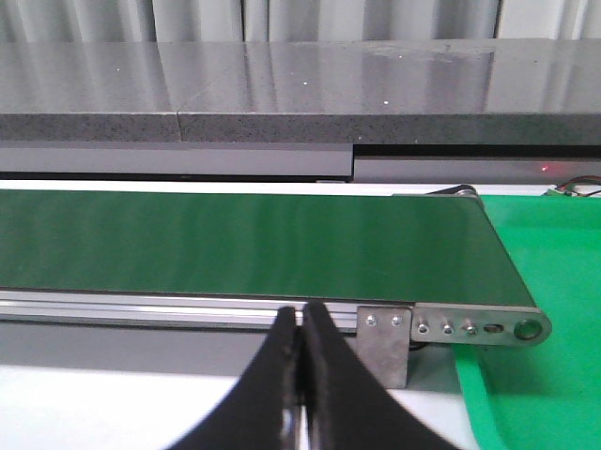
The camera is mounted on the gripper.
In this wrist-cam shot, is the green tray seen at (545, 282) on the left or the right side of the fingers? Right
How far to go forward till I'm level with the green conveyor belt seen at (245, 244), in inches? Approx. 8.6 in
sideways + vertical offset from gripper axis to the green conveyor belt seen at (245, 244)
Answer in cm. Left 4.2 cm; down 7.1 cm
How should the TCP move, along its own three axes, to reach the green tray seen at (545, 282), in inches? Right 8.2 in; down 4.8 in; forward 9.7 in
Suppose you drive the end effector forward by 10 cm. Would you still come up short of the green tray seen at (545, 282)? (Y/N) Y
